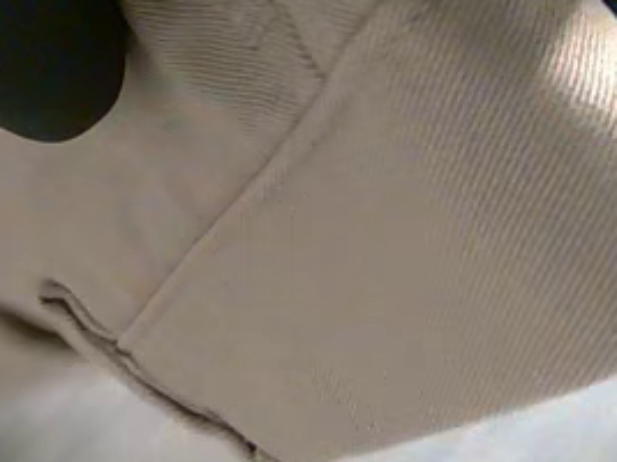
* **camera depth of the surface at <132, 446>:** 0.499 metres
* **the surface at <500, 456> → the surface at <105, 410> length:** 0.230 metres
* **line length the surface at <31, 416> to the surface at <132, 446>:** 0.058 metres
